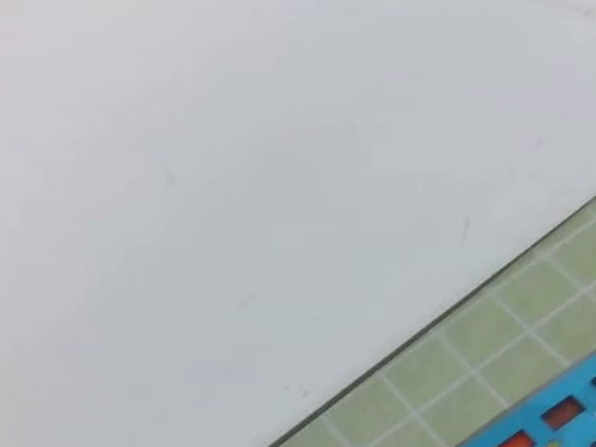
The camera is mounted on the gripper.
1. Tell me how far into the scene pixel <446, 65> sits, measured from the camera.
59.8 centimetres
2. By what amount is pixel <545, 202> deeper than pixel <270, 203>?
16.6 centimetres
3. Check if pixel <81, 181> is closer to camera than pixel <472, 430>.
yep
4. How far does pixel <106, 338> lie from the point of view of this shot?
55.2 centimetres
5. i need the depth for pixel <514, 215>
72.4 centimetres
6. Please compute the straight-line distance between pixel <472, 430> and pixel <545, 202>.
17.5 centimetres
7. Report the point-to-point distance between pixel <514, 215> and pixel <270, 203>.
22.5 centimetres
